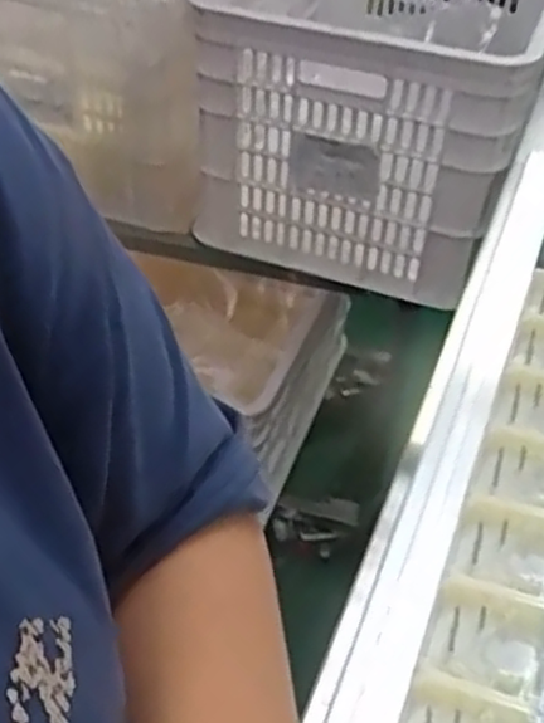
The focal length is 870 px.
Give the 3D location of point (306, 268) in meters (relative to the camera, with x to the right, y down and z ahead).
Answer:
(0.043, -0.116, 1.088)

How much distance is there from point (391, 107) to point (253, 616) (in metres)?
0.675

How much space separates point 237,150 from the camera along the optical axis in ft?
3.294

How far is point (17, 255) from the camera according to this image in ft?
0.758

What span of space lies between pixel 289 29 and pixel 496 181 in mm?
268

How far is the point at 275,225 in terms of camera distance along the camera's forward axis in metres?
1.053

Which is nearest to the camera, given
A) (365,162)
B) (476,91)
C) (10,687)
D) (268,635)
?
(10,687)

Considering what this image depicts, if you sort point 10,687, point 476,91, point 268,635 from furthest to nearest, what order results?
1. point 476,91
2. point 268,635
3. point 10,687

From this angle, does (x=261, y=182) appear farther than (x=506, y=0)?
No

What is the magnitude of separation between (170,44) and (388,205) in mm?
298

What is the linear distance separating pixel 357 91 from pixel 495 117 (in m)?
0.143

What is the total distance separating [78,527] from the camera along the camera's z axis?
0.824ft

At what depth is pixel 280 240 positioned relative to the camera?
106.7 centimetres

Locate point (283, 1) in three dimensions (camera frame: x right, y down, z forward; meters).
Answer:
(0.017, -0.502, 1.204)

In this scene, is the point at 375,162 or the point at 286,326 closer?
the point at 375,162

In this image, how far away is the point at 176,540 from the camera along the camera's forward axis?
0.331 meters

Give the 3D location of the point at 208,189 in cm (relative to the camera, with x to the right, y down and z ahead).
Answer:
(-7.9, -21.3, 106.9)

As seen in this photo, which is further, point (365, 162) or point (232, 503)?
point (365, 162)

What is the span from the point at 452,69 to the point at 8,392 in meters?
0.750

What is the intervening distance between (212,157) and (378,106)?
22.6 centimetres

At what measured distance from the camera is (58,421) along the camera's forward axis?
24.3cm

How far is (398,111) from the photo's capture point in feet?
2.914

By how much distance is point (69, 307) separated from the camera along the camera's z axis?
247 millimetres
